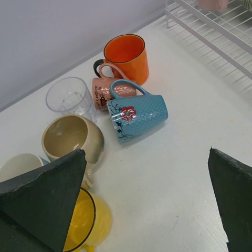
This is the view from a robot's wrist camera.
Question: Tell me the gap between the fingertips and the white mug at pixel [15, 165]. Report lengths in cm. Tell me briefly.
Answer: 28.0 cm.

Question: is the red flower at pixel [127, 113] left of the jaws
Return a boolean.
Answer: True

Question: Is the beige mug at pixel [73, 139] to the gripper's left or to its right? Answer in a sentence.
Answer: That's left.

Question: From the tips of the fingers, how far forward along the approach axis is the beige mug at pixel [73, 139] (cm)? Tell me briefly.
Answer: Around 15.9 cm to go.

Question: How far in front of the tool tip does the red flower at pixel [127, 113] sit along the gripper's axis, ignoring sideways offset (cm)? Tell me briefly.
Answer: 16.7 cm forward.

